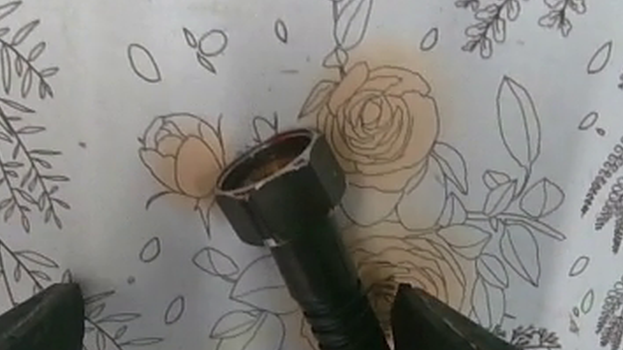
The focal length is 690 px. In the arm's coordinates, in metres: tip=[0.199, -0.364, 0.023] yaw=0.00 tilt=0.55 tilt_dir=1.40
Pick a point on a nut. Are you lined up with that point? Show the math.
Nut: pixel (285, 183)
Spot straight below the gripper: (234, 291)
Gap right in the image: about 0.008 m
Gap up in the image: about 0.031 m
Image right, in the arm's axes = (cos(yaw), sin(yaw)) = (cos(0.00), sin(0.00)) = (1.000, 0.000)
Image up, in the arm's axes = (-sin(yaw), cos(yaw)) = (0.000, 1.000)
Move = gap right * image right + gap up * image up = 0.008 * (1.000, 0.000) + 0.031 * (0.000, 1.000) = (0.008, 0.031) m
Goal = tip + move = (0.199, -0.364) + (0.008, 0.031) = (0.207, -0.333) m
Distance to move = sqrt(0.008^2 + 0.031^2) = 0.032 m
Lined up (within 0.02 m)? 0.032 >= 0.02, so no
